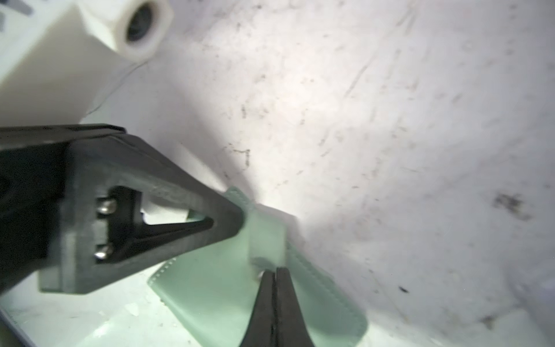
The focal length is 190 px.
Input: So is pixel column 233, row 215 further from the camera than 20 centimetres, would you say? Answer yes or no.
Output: No
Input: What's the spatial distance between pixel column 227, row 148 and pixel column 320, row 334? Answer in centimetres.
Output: Straight line: 11 centimetres.
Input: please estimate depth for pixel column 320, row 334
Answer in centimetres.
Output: It's about 10 centimetres away.
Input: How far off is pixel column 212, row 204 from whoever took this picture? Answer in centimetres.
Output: The camera is 11 centimetres from pixel column 212, row 204.
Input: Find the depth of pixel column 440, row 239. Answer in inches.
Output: The depth is 4 inches.
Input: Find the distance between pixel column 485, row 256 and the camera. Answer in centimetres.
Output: The depth is 8 centimetres.
